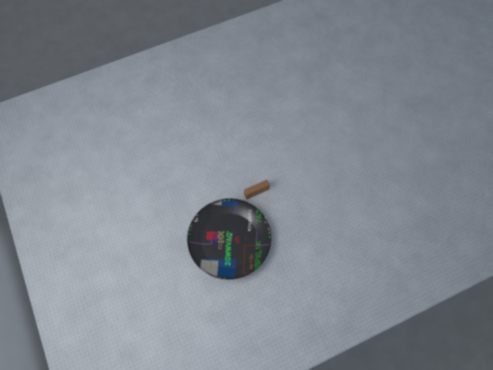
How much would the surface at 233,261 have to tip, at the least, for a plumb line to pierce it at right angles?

approx. 0°

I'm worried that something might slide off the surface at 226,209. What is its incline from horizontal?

approx. 25°

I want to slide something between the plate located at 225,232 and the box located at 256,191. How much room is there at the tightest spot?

approx. 12 mm

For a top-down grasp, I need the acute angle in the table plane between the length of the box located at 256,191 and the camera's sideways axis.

approx. 25°

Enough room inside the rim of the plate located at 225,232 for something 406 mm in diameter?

no

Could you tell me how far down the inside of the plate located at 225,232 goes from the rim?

approx. 22 mm

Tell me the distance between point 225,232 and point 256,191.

approx. 130 mm

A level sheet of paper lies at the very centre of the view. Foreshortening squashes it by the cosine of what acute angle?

approx. 23°

